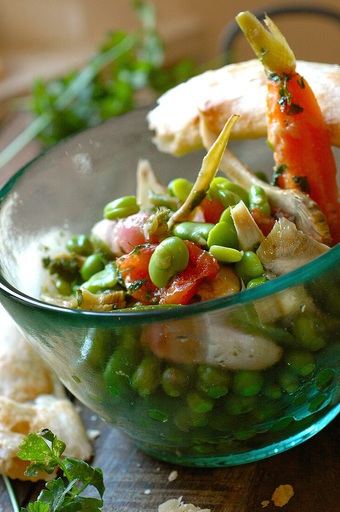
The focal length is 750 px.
Prompt: What distance is the sliced artichoke at pixel (274, 193) from the camera at? Reply in plain English.
Response: 297 mm or so.

Prompt: Teleop here, how wide is the artichoke heart slice at pixel (288, 248) so I can set the jaws? Reply in plain English.
Response: That'd be about 25 mm.

Prompt: how big is the sliced artichoke at pixel (274, 193) lengthwise
Reply in plain English.
Response: Best guess, 67 mm.

